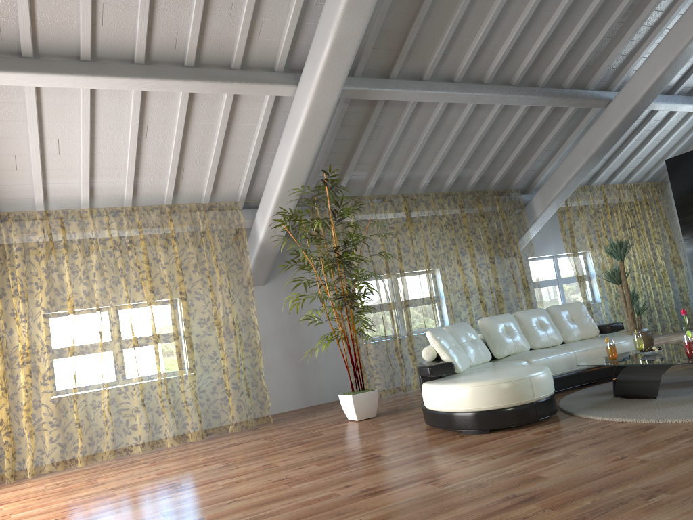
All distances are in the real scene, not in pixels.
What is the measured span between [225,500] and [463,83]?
5080 millimetres

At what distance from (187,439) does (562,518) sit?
34.6 ft

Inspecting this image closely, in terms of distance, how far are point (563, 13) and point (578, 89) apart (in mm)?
1520

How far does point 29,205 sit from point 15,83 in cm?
176

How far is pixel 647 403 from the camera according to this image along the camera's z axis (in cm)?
437

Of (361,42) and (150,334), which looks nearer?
(361,42)

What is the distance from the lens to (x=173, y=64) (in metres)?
5.36

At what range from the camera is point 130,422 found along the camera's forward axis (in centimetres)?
1246

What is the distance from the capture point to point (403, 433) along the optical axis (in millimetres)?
4832

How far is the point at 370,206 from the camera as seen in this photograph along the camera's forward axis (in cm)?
1272

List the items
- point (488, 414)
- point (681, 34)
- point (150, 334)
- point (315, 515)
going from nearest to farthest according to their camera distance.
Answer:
point (315, 515), point (488, 414), point (681, 34), point (150, 334)

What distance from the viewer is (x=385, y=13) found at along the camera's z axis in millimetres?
5629

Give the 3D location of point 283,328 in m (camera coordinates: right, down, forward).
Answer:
(-0.82, 0.90, 7.88)

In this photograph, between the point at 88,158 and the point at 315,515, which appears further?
the point at 88,158

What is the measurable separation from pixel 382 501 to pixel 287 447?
2.13 metres

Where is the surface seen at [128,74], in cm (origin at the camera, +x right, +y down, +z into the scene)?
(-183, -156, 503)

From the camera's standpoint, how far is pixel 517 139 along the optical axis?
8.17 meters

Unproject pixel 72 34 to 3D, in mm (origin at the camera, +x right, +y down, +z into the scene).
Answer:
(-2196, -1811, 4815)

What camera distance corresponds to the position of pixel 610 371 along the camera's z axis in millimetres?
5772

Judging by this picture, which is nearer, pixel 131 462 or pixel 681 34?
pixel 131 462

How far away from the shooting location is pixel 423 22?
5.95 metres

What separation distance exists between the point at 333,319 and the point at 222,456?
1675mm

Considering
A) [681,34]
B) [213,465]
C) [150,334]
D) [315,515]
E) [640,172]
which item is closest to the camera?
[315,515]
